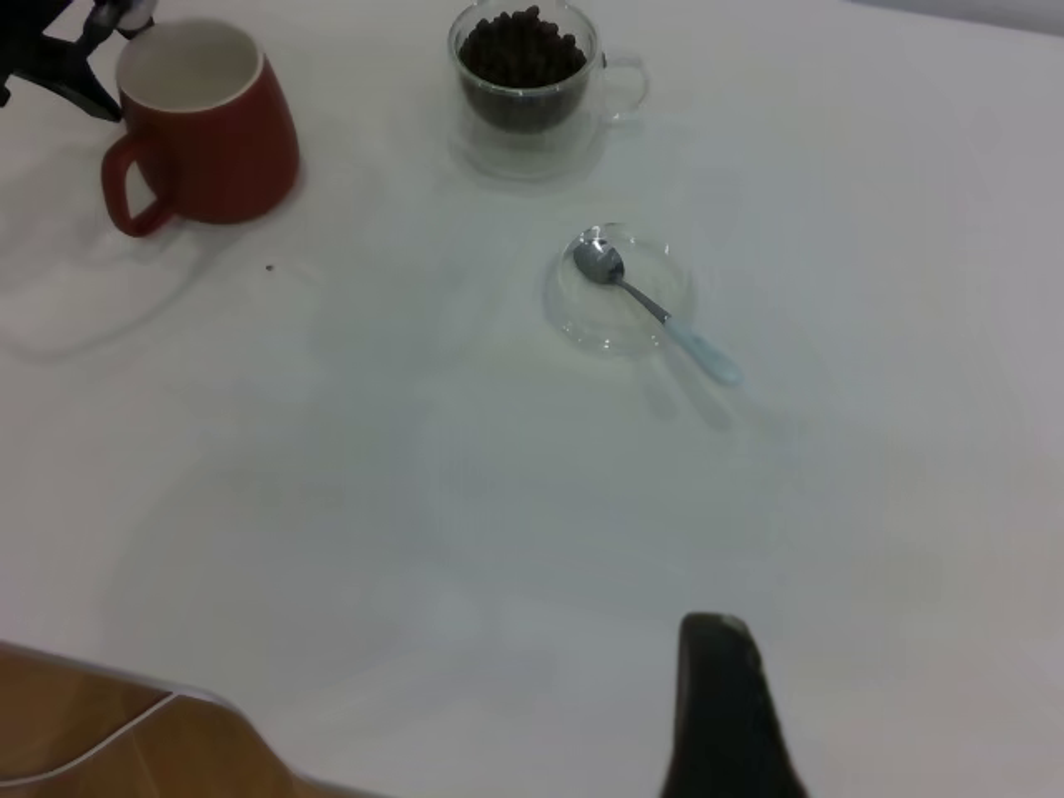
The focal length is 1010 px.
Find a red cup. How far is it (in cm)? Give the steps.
Position in the image: (198, 125)
Edges: (126, 132), (289, 111)
Apparent size = sqrt((289 - 126)^2 + (132 - 111)^2) = 164 px
Real size: about 8.7 cm
Distance = focal length * real size / apparent size = 1010 * 8.7 / 164 = 53.6 cm
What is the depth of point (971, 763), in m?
0.445
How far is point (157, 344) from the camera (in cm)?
55.9
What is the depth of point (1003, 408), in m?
0.540
